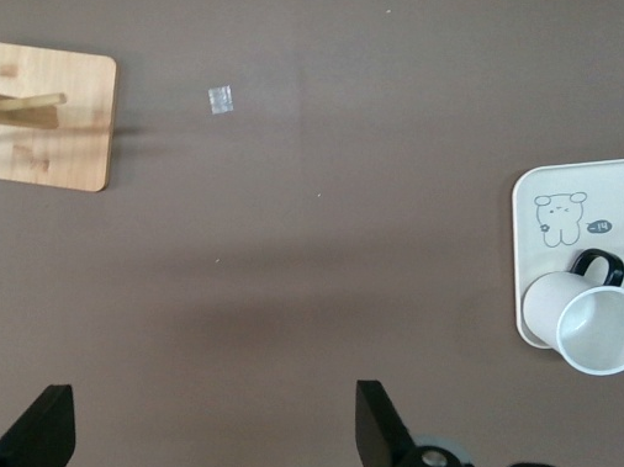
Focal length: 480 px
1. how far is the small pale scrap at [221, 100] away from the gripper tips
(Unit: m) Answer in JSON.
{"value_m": 0.44}
